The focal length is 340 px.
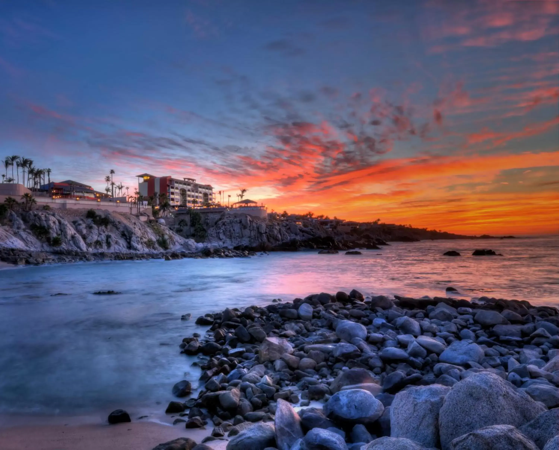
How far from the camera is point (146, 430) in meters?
4.93

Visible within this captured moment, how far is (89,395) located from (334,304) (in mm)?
8720

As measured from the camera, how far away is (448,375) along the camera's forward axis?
5723 millimetres

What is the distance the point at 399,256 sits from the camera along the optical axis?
2320 inches

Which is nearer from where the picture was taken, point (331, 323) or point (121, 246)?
point (331, 323)

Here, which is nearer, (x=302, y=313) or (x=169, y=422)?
(x=169, y=422)

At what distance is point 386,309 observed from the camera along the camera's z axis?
12.6 meters

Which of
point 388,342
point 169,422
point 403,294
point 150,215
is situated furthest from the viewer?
point 150,215

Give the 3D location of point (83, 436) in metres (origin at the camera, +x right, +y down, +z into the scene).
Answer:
(-2.82, 3.03, 4.86)

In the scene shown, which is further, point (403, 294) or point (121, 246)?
point (121, 246)

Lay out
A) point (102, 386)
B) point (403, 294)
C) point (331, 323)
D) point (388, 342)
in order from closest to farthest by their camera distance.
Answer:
point (102, 386), point (388, 342), point (331, 323), point (403, 294)

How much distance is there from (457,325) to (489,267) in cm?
3364

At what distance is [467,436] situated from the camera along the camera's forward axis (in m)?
2.48

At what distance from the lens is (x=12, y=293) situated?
66.6 ft

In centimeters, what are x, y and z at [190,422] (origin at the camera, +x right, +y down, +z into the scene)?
(-130, 288, 493)

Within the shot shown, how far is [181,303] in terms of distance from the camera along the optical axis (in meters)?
16.6

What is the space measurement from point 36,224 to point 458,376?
59.1 metres

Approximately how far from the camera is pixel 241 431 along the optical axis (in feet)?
13.7

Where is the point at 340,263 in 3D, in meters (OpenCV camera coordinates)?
(8.13, 5.18, 45.41)

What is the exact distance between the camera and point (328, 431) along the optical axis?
3711mm

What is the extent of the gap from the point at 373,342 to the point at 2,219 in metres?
58.9

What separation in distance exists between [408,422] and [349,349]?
402cm

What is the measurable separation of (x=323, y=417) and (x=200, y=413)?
6.79 feet
